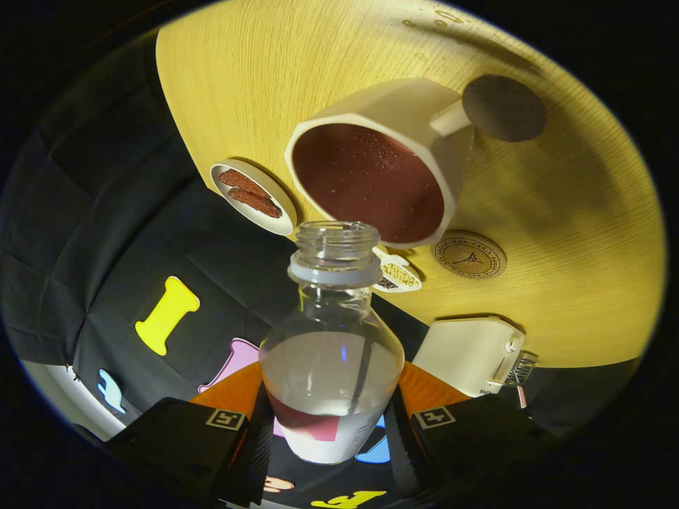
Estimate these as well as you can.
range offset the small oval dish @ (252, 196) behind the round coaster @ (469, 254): 0.14 metres
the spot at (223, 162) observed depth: 0.35 metres
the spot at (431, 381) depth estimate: 0.10 metres
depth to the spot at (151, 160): 0.54 metres
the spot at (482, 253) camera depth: 0.25 metres
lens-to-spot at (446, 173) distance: 0.08 metres
